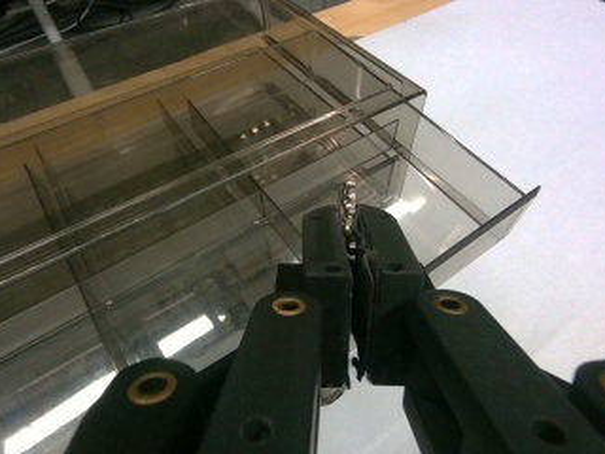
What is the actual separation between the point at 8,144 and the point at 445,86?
31.4 cm

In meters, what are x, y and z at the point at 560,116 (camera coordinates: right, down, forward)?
(0.205, -0.088, 0.322)

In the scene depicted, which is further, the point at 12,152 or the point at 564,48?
the point at 564,48

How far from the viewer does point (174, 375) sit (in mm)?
61

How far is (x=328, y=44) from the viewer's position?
0.200 metres

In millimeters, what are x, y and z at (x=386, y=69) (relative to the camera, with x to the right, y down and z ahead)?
(37, -69, 179)

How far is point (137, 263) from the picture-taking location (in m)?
0.147

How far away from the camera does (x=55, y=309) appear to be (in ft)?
0.459

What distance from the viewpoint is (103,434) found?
0.169 feet

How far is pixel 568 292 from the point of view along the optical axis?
0.231 meters

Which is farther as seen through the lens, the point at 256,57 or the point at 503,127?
the point at 503,127

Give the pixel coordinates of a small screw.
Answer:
(346,201)

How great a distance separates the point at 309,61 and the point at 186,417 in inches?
8.02

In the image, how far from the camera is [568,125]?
31.6 cm

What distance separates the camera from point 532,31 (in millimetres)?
399

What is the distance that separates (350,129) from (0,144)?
0.171m

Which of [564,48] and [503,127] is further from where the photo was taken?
[564,48]

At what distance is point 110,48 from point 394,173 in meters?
0.159
